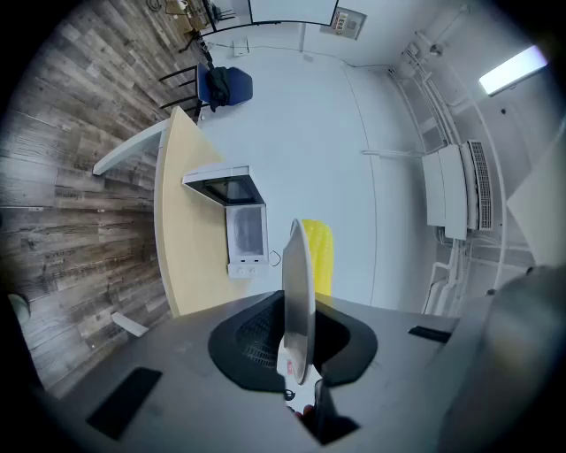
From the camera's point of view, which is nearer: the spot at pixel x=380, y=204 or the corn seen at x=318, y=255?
corn seen at x=318, y=255

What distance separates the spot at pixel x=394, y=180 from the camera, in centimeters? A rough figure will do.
124

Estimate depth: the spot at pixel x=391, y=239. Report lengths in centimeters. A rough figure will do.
128

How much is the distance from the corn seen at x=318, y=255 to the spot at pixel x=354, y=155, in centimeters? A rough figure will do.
151

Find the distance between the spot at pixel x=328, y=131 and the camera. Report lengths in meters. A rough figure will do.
1.20

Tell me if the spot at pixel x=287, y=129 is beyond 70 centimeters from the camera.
Yes

